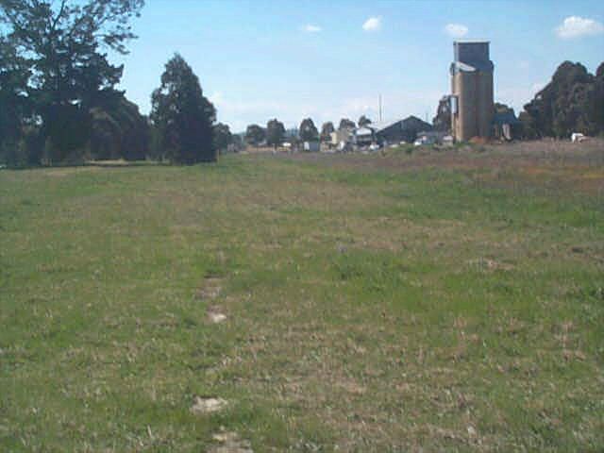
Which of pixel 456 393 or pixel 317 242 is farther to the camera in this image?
pixel 317 242

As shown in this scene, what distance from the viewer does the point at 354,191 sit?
117 ft

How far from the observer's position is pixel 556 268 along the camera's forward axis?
43.8 feet

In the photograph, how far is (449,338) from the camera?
8859 millimetres

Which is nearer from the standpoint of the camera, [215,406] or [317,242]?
[215,406]

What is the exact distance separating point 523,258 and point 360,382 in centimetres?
832

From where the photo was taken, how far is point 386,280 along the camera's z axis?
41.4ft

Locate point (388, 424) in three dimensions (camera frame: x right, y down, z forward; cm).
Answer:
(65, 148, 616)

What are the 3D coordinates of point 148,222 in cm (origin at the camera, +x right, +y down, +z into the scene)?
(-421, -12, 2252)

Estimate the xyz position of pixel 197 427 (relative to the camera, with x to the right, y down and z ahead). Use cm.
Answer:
(-78, 151, 614)

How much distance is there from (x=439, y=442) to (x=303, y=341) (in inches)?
133

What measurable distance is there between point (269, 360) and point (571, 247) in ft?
32.2

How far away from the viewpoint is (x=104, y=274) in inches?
539

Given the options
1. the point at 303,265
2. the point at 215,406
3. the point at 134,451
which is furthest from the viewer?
the point at 303,265

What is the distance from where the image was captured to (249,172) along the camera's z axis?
184ft

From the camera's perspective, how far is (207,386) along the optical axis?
23.8ft

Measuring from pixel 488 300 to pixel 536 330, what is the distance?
1720mm

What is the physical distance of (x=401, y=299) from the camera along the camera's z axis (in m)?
11.1

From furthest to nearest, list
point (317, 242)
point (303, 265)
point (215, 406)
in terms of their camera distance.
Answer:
point (317, 242) > point (303, 265) > point (215, 406)

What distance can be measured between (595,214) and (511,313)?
12.0 meters

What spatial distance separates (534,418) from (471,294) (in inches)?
206

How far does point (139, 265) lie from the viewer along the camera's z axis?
1460 cm

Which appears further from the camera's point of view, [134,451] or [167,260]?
[167,260]
